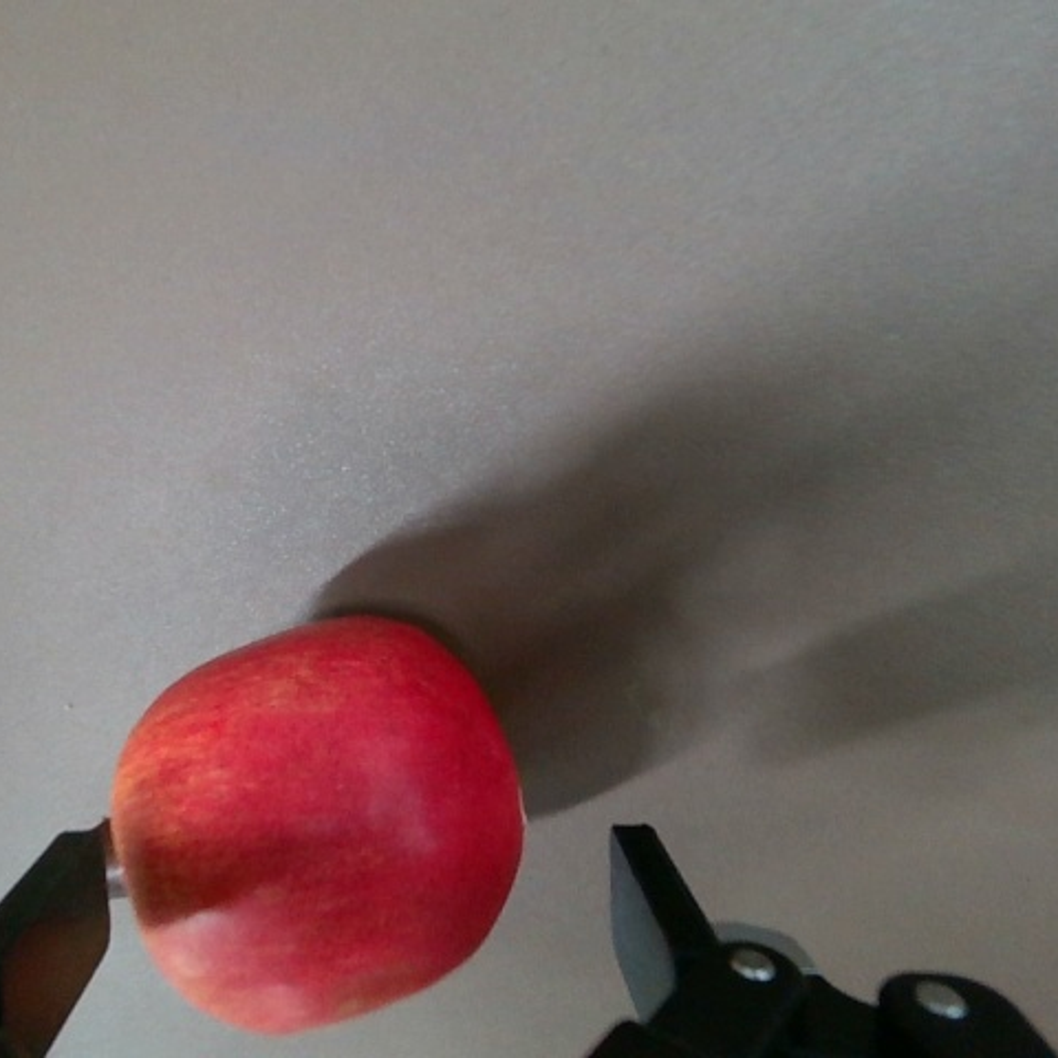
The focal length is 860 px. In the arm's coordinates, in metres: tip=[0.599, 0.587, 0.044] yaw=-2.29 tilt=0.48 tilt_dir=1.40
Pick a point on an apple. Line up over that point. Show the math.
Apple: pixel (318, 825)
Where the gripper would land: (359, 843)
Error right in the image ~ 0.003 m
Error up in the image ~ 0.020 m
Image right, in the arm's axes = (cos(yaw), sin(yaw)) = (cos(-2.29), sin(-2.29)) = (-0.659, -0.752)
Image up, in the arm's axes = (-sin(yaw), cos(yaw)) = (0.752, -0.659)
Move = error right * image right + error up * image up = 0.003 * (-0.659, -0.752) + 0.020 * (0.752, -0.659) = (0.013, -0.015) m
New position = tip + move = (0.599, 0.587) + (0.013, -0.015) = (0.612, 0.572) m
Distance to move = sqrt(0.013**2 + (-0.015)**2) = 0.01985 m
Lined up already (within 0.02 m)? 0.01985 < 0.02, so yes
